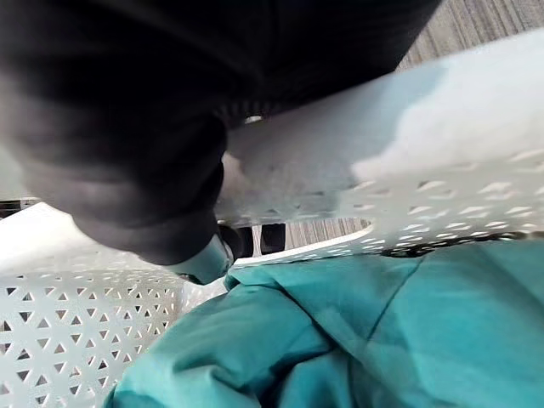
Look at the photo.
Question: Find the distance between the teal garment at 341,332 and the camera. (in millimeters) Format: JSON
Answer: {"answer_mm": 129}

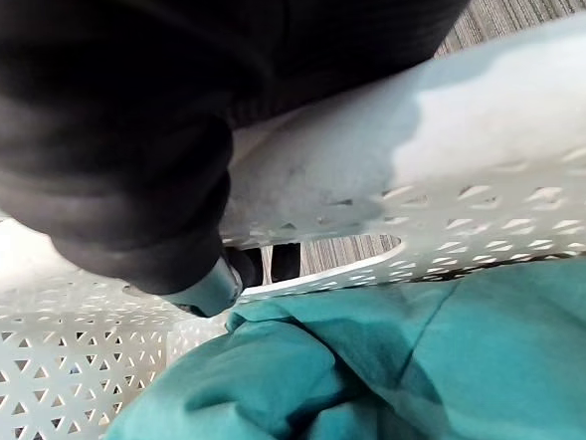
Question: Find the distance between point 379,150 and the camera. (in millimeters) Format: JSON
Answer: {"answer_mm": 65}

